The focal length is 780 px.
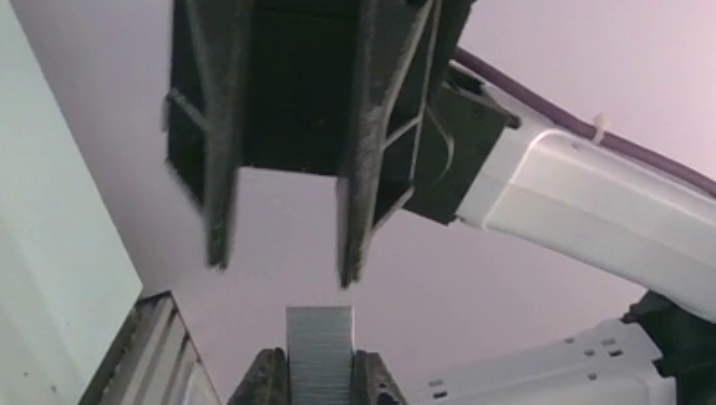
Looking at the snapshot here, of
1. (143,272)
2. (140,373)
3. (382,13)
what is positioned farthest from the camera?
(143,272)

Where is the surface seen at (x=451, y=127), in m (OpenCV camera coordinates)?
(0.039, -0.031, 0.334)

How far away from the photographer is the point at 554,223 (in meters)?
0.376

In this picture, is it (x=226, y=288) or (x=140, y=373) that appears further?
(x=226, y=288)

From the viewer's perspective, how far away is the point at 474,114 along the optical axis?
0.335 metres

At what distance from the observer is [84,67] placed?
68.4 centimetres

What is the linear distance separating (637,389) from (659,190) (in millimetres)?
118

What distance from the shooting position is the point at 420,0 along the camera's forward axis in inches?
8.44

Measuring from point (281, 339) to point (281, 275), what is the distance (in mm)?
68

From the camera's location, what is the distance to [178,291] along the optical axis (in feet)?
2.471

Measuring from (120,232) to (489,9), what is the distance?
390 millimetres

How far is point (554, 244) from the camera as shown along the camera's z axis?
1.257 ft

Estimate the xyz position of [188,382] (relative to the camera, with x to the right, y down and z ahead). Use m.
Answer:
(-0.158, 0.168, 0.707)

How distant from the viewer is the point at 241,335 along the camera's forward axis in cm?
77.2

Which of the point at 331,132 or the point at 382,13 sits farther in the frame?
the point at 331,132

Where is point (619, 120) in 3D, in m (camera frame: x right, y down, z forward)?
(0.234, -0.072, 0.718)

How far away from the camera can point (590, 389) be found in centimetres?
42.7

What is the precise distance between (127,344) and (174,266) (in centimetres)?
12.5

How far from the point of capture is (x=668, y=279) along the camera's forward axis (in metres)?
0.401

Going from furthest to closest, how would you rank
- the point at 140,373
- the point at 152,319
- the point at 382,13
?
the point at 152,319, the point at 140,373, the point at 382,13

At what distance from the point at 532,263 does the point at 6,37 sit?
50.3cm

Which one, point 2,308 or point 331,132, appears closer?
point 331,132

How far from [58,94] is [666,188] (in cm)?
52.0
